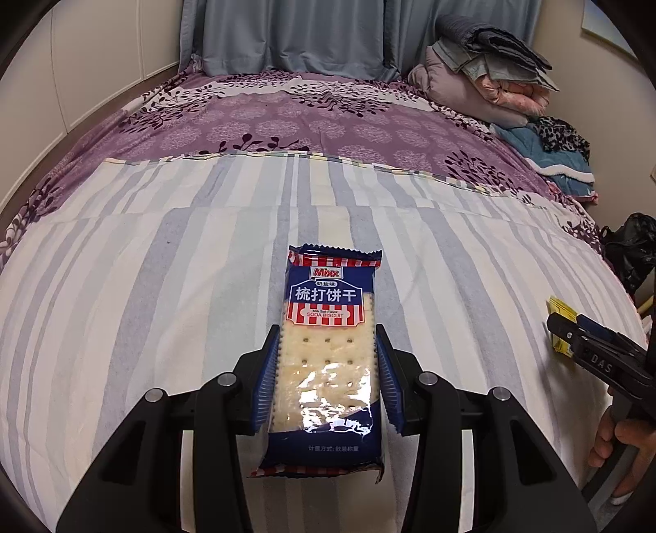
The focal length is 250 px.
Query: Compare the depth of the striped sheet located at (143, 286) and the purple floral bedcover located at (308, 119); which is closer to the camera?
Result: striped sheet
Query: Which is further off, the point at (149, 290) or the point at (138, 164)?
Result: point at (138, 164)
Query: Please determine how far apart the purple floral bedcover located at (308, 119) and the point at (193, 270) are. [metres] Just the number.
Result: 0.514
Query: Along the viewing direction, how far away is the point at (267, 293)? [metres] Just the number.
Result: 0.175
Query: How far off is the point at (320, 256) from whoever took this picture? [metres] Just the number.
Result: 0.138
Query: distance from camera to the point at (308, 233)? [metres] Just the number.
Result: 0.221
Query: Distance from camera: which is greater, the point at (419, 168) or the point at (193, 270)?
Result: point at (419, 168)
